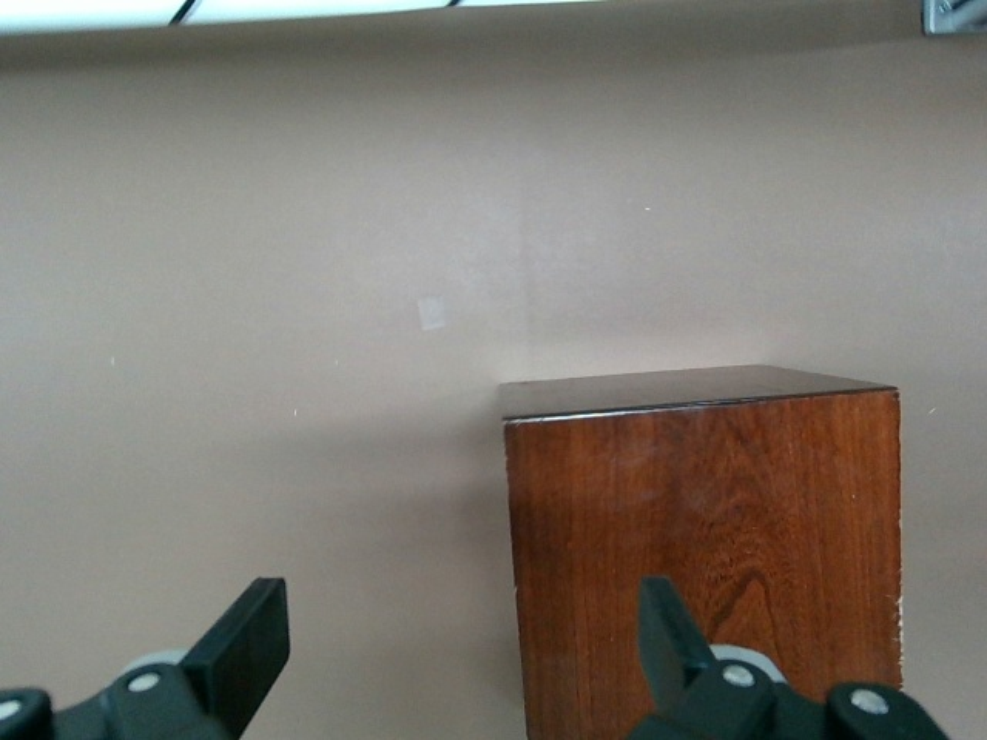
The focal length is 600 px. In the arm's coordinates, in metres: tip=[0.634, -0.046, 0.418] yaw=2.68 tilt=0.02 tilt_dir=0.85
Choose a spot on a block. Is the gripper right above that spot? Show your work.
Block: at (745, 484)
Where the gripper would land: (491, 392)
Error right in the image ~ 0.167 m
Error up in the image ~ -0.034 m
Image right, in the arm's axes = (cos(yaw), sin(yaw)) = (cos(2.68), sin(2.68)) = (-0.895, 0.445)
Image up, in the arm's axes = (-sin(yaw), cos(yaw)) = (-0.445, -0.895)
Move = error right * image right + error up * image up = 0.167 * (-0.895, 0.445) + (-0.034) * (-0.445, -0.895) = (-0.134, 0.105) m
New position = tip + move = (0.634, -0.046) + (-0.134, 0.105) = (0.500, 0.059) m
Length of the move = sqrt((-0.134)**2 + 0.105**2) = 0.170 m
Lined up (within 0.02 m)? 0.170 >= 0.02, so no
